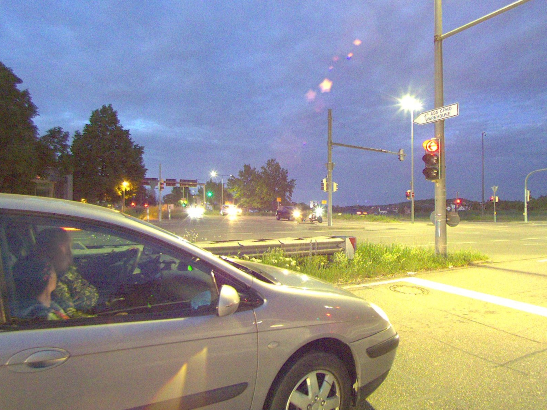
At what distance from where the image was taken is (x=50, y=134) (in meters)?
30.4

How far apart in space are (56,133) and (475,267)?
33671mm

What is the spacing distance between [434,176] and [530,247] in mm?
7256

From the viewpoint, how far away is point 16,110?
25.5 metres

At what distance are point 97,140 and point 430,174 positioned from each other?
39.1m

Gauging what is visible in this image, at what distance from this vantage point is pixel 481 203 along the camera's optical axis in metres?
49.6

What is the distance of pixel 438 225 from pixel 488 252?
133 inches

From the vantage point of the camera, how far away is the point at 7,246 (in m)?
2.10

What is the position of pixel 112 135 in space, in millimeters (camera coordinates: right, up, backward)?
(-19099, 7906, -40017)

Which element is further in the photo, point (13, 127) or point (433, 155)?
point (13, 127)

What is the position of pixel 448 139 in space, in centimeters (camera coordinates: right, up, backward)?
(499, 178, -963)

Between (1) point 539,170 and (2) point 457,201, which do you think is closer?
(1) point 539,170

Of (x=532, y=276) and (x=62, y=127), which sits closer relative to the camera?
(x=532, y=276)

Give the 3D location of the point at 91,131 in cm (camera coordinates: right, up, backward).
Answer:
(-2114, 827, -3912)

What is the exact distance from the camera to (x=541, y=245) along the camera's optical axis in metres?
14.4

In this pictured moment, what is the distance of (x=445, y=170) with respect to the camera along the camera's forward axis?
9.60 metres

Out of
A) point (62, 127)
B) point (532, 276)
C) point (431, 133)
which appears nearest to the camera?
point (532, 276)

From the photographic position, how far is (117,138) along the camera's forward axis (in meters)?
39.9

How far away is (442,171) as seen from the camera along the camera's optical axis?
9653 millimetres

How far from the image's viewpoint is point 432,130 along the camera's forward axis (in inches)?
393

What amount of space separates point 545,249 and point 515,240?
14.9ft

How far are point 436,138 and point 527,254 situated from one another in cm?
538

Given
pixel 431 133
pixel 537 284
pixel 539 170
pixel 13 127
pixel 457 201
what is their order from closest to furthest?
pixel 537 284
pixel 431 133
pixel 13 127
pixel 539 170
pixel 457 201
